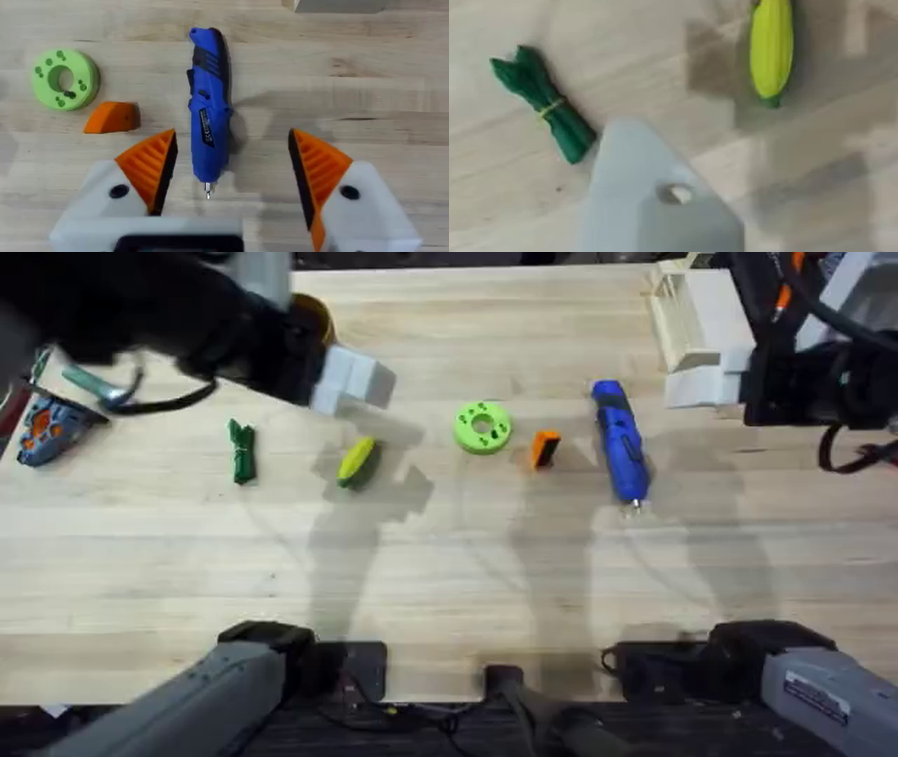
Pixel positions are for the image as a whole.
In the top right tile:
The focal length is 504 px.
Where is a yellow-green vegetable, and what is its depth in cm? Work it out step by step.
Position in the image: (772, 40)
Edges: (748, 44), (794, 44)
Apparent size = 794 - 748 = 46 px
True size ≈ 3.4 cm
Distance from the camera = focal length · true size / apparent size = 504 · 3.4 / 46 = 37.3 cm
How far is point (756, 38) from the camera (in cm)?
38.0
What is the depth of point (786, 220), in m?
0.412
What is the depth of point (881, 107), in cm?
41.1
